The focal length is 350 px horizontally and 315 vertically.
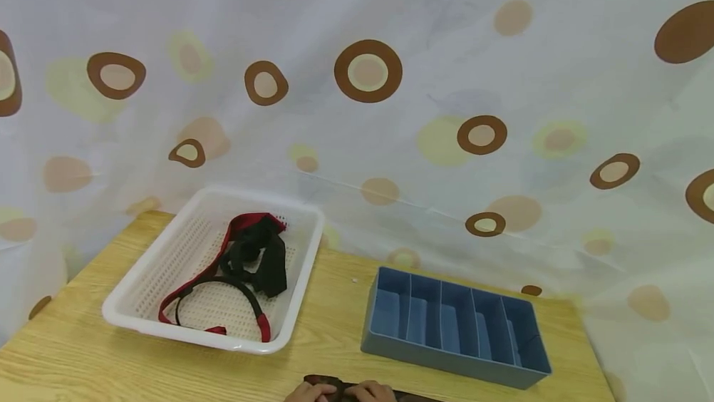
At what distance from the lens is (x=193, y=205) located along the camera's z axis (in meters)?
0.688

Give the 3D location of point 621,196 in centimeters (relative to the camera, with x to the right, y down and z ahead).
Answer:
(44.4, -0.8, 59.3)

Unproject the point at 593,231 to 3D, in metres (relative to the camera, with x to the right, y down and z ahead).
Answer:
(0.435, 0.062, 0.650)

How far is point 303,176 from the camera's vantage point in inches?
26.95

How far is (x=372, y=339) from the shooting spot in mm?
618

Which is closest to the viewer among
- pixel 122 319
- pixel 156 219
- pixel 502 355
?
pixel 122 319

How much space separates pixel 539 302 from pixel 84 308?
2.881 feet

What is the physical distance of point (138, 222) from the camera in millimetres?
736

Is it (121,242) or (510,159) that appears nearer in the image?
(510,159)

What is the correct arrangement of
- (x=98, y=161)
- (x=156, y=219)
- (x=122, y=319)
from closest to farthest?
1. (x=122, y=319)
2. (x=98, y=161)
3. (x=156, y=219)

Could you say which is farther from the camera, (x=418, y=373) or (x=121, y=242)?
(x=121, y=242)

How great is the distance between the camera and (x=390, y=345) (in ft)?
2.043

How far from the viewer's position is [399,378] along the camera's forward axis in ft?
1.934

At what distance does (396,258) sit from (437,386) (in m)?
0.287

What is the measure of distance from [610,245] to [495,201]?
0.766ft

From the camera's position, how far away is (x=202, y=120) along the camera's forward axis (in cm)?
58.5

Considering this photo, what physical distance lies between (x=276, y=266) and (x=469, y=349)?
404 mm

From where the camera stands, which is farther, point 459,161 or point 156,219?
point 156,219

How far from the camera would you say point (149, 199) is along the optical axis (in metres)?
0.730

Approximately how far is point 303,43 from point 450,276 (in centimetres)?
60.0

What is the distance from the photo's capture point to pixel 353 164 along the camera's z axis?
647 millimetres

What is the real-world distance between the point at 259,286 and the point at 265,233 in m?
0.132

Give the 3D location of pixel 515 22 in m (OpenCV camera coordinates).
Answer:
(0.199, -0.249, 0.445)
